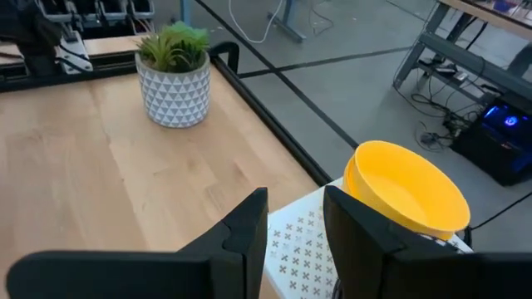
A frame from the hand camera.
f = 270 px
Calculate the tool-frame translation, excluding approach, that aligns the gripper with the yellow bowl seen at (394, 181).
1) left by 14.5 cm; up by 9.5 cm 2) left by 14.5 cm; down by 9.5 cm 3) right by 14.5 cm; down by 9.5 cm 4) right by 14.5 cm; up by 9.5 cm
3)

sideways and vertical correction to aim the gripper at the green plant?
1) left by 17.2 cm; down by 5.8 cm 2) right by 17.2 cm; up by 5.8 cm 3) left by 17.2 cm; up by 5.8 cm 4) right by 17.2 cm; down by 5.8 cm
3)

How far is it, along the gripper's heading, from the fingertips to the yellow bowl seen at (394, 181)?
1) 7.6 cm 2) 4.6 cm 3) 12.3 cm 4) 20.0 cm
4)

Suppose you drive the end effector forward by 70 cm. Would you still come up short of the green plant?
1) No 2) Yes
1)

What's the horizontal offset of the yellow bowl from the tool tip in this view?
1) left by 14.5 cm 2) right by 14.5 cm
2)

